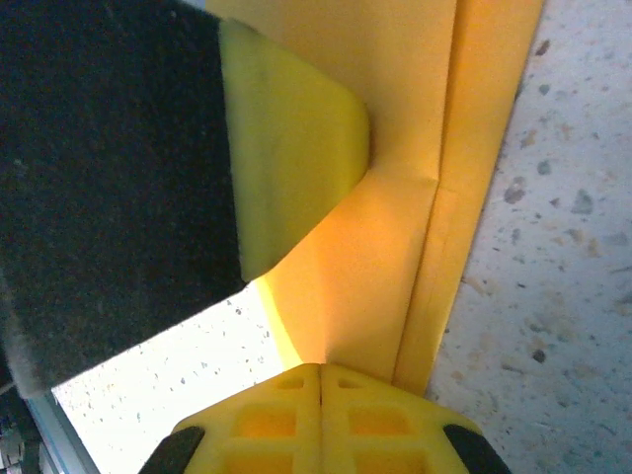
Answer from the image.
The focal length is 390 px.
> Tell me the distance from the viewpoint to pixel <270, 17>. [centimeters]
9.6 centimetres
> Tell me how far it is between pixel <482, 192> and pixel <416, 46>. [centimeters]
3.0 centimetres
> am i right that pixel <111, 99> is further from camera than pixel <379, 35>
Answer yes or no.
No
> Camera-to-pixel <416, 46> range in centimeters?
7.1 centimetres
